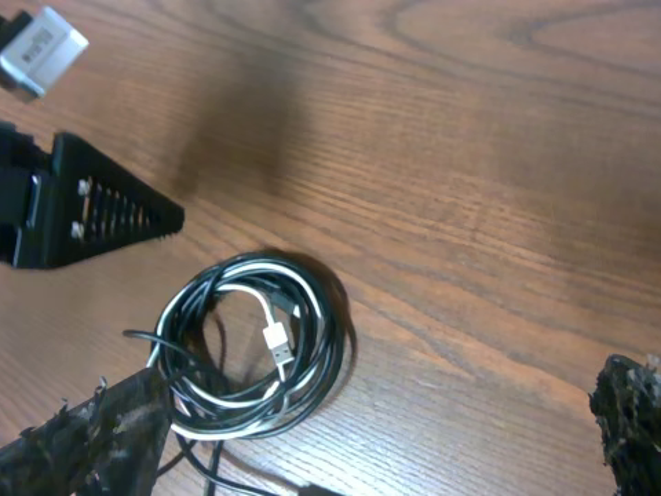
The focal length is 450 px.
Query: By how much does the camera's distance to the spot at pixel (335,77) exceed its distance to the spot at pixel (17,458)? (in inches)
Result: Around 11.8 inches, I think.
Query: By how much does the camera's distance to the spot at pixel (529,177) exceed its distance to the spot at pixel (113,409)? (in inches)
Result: Around 8.0 inches, I think.
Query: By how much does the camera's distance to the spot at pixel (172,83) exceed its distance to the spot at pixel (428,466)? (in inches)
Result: Around 6.6 inches, I think.
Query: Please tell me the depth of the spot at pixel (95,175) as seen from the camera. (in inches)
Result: It's about 9.1 inches away.
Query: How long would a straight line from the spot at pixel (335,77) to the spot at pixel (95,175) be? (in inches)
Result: Approximately 8.1 inches.
